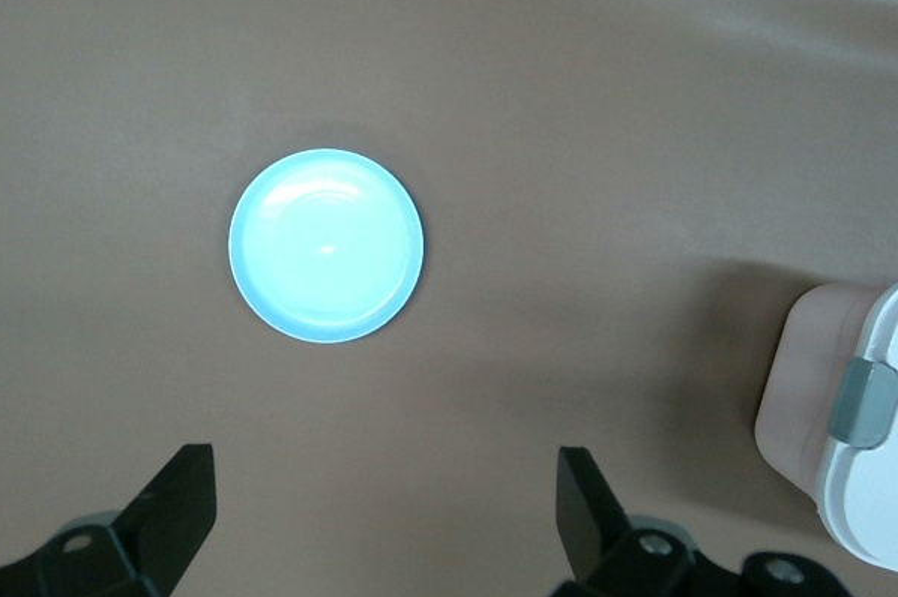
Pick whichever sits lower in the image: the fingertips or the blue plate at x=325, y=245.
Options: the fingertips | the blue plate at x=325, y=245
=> the fingertips
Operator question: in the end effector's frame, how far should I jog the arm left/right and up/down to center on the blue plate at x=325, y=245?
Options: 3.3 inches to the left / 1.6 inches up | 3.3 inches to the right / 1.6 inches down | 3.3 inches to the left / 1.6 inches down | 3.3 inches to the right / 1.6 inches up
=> 3.3 inches to the left / 1.6 inches up
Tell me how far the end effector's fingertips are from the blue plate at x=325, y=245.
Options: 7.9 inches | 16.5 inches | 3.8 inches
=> 16.5 inches
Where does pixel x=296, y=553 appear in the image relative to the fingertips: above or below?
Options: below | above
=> below
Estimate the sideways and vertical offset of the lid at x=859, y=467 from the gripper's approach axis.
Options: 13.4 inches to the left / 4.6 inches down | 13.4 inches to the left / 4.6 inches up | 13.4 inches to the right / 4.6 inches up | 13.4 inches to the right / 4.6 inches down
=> 13.4 inches to the right / 4.6 inches down
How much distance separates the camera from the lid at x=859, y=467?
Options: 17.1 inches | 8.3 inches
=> 17.1 inches
